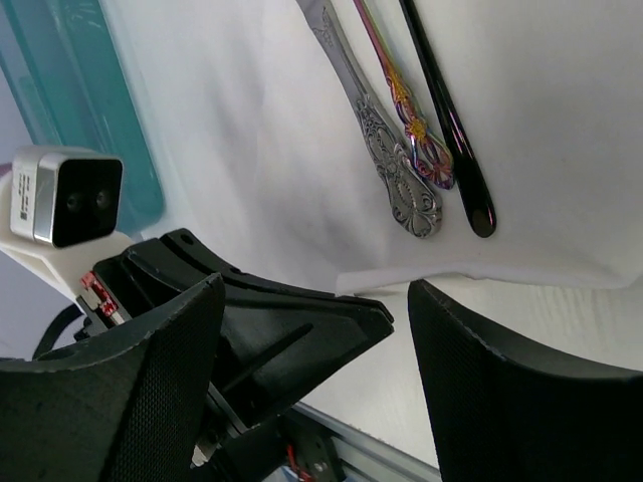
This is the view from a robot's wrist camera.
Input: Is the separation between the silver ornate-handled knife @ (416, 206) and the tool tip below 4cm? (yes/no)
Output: no
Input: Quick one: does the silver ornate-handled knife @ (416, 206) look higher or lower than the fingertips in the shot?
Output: higher
